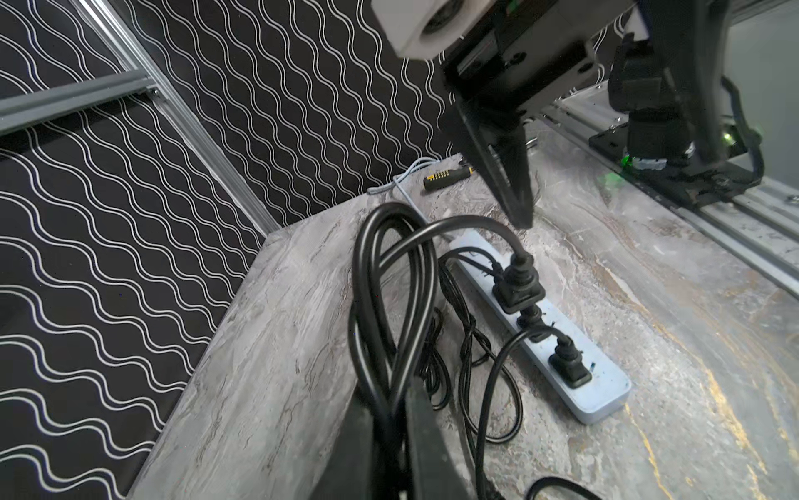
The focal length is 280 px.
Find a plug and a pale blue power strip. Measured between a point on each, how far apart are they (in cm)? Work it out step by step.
Plug: pixel (567, 358), depth ≈ 21.0 cm
Pale blue power strip: pixel (597, 398), depth ≈ 20.6 cm
Difference across the image ≈ 3.2 cm
Depth difference = 21.0 − 20.6 = 0.4 cm
Straight-line distance = √(difference across the image² + depth difference²) = √(3.2² + 0.4²) = 3.2 cm
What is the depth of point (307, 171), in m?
0.725
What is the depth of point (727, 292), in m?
0.241
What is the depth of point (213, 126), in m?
0.670
